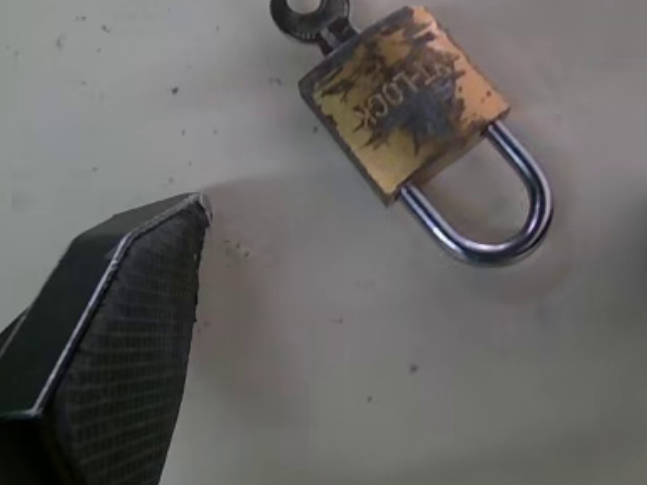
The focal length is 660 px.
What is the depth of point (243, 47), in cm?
11.1
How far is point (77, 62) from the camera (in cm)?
11.1
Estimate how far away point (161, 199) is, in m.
0.11
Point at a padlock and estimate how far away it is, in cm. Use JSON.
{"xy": [403, 99], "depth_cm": 9.8}
